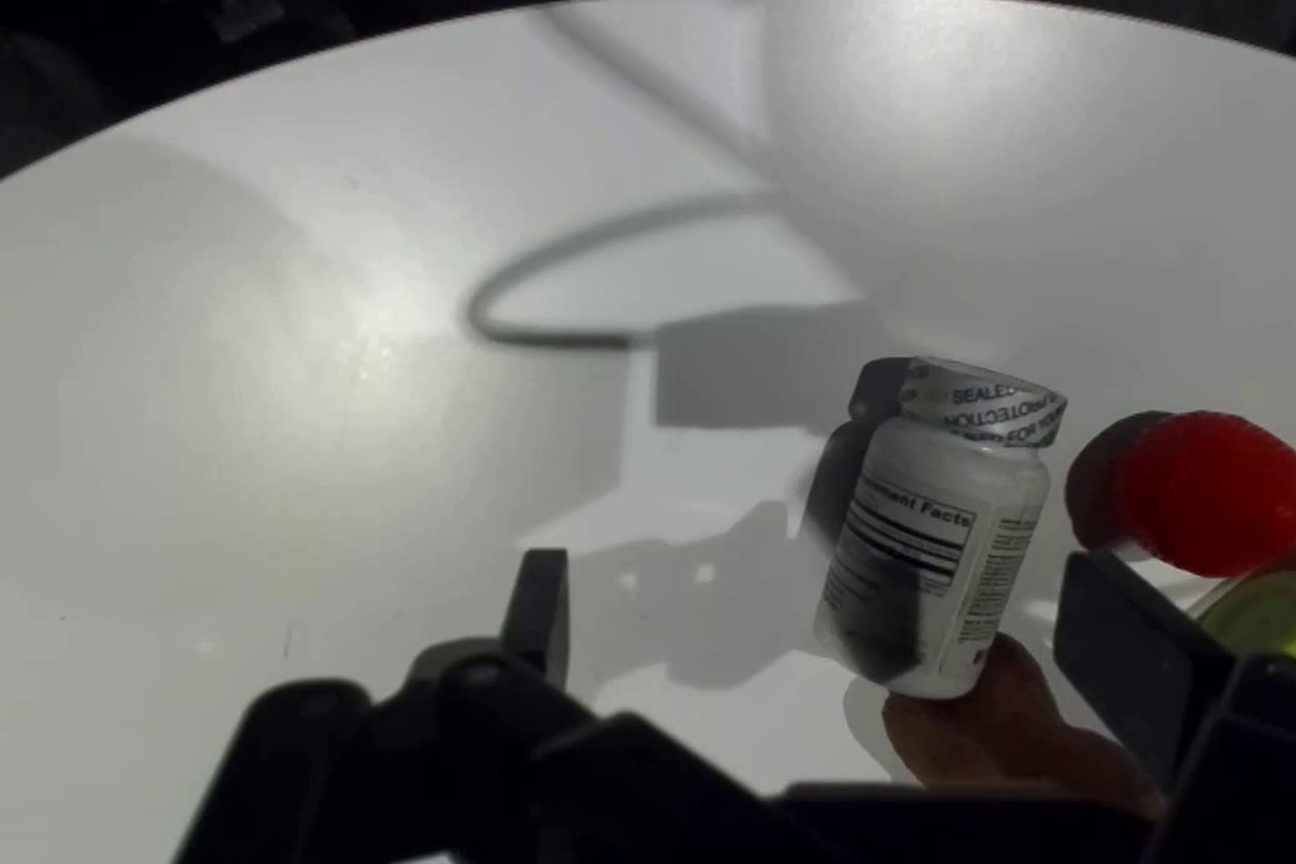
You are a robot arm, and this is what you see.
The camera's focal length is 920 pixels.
Prompt: Does nudging the red ball toward the right edge of the picture mean closing in on the white bottle at (943, 515) sideways?
Response: no

Prompt: To spot the white bottle at (943, 515) near the end of an edge-to-edge sweep of the photo, should the sweep begin at the left or right edge?
Response: left

Prompt: After a left-right mirror of this image, would the red ball sit in the left or right half?
Response: left

